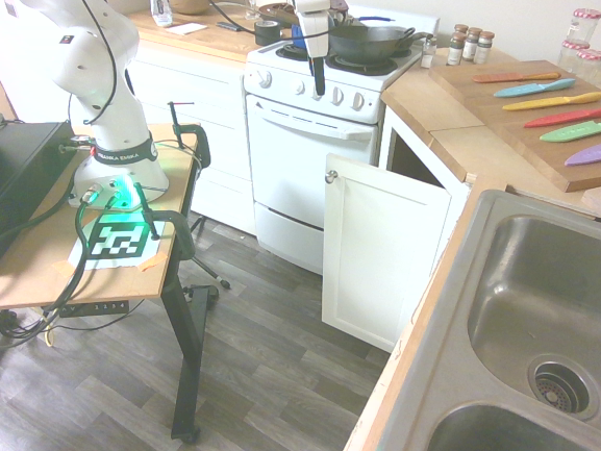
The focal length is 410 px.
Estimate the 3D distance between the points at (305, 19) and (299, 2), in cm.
2.9
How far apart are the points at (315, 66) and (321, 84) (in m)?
0.047
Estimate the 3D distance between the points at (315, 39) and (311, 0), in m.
0.064
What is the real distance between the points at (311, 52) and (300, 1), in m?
0.089
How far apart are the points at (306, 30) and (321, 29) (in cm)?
2.7
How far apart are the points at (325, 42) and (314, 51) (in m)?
0.027
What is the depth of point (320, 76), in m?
0.850
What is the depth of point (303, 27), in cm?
74.2
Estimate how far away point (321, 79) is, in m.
0.856
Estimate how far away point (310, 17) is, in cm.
73.8
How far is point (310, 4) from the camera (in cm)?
72.6
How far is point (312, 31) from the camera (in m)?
0.747
